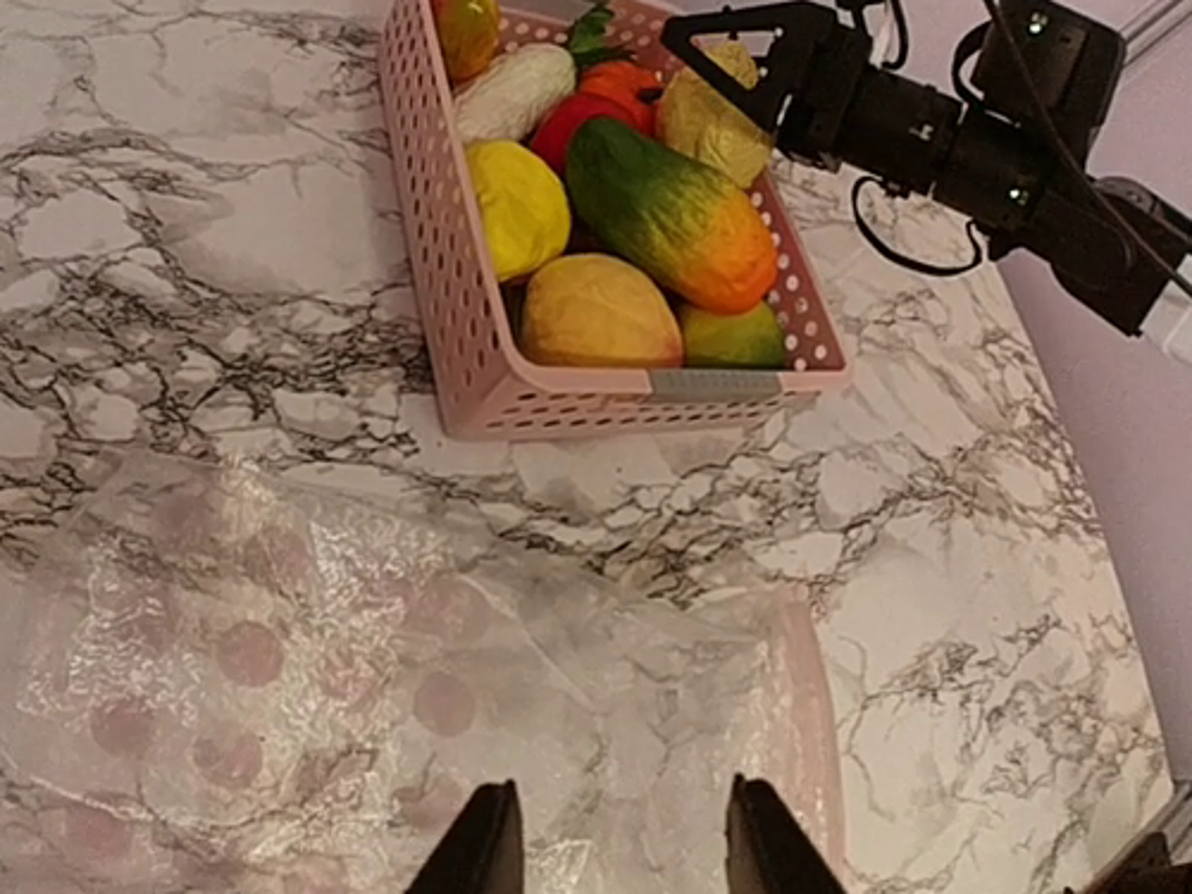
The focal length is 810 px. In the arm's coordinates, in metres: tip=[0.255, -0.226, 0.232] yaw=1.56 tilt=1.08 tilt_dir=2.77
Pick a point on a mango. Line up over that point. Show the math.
Mango: at (594, 311)
Spot straight below the gripper: (296, 818)
Offset right in the image ≈ 0.084 m
Offset up in the image ≈ 0.216 m
Image right, in the arm's axes = (cos(yaw), sin(yaw)) = (cos(1.56), sin(1.56)) = (0.011, 1.000)
Image up, in the arm's axes = (-sin(yaw), cos(yaw)) = (-1.000, 0.011)
Move = offset right * image right + offset up * image up = 0.084 * (0.011, 1.000) + 0.216 * (-1.000, 0.011) = (-0.215, 0.086) m
Goal = tip + move = (0.255, -0.226) + (-0.215, 0.086) = (0.040, -0.140) m
Length of the move = sqrt((-0.215)^2 + 0.086^2) = 0.232 m
Lined up before the move (within 0.02 m)? 0.232 >= 0.02, so no
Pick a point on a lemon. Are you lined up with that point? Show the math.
Lemon: at (520, 196)
Spot straight below the gripper: (296, 818)
Offset right in the image ≈ 0.043 m
Offset up in the image ≈ 0.267 m
Image right, in the arm's axes = (cos(yaw), sin(yaw)) = (cos(1.56), sin(1.56)) = (0.011, 1.000)
Image up, in the arm's axes = (-sin(yaw), cos(yaw)) = (-1.000, 0.011)
Move = offset right * image right + offset up * image up = 0.043 * (0.011, 1.000) + 0.267 * (-1.000, 0.011) = (-0.267, 0.046) m
Goal = tip + move = (0.255, -0.226) + (-0.267, 0.046) = (-0.012, -0.180) m
Length of the move = sqrt((-0.267)^2 + 0.046^2) = 0.271 m
Lined up (within 0.02 m)? 0.271 >= 0.02, so no
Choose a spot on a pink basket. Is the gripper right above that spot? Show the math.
Pink basket: at (499, 394)
Spot straight below the gripper: (296, 818)
Offset right in the image ≈ 0.047 m
Offset up in the image ≈ 0.167 m
Image right, in the arm's axes = (cos(yaw), sin(yaw)) = (cos(1.56), sin(1.56)) = (0.011, 1.000)
Image up, in the arm's axes = (-sin(yaw), cos(yaw)) = (-1.000, 0.011)
Move = offset right * image right + offset up * image up = 0.047 * (0.011, 1.000) + 0.167 * (-1.000, 0.011) = (-0.166, 0.049) m
Goal = tip + move = (0.255, -0.226) + (-0.166, 0.049) = (0.089, -0.177) m
Length of the move = sqrt((-0.166)^2 + 0.049^2) = 0.173 m
Lined up (within 0.02 m)? 0.173 >= 0.02, so no
